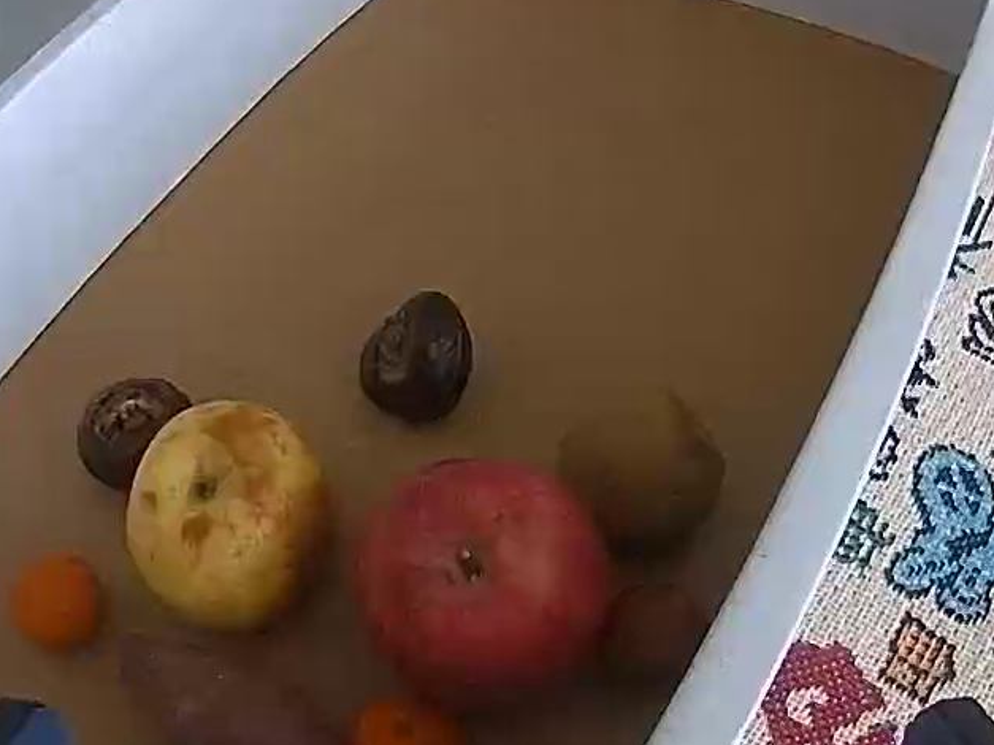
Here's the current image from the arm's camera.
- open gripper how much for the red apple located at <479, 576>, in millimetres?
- Best guess: 63 mm.
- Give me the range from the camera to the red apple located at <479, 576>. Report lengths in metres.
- I'd say 0.239 m.
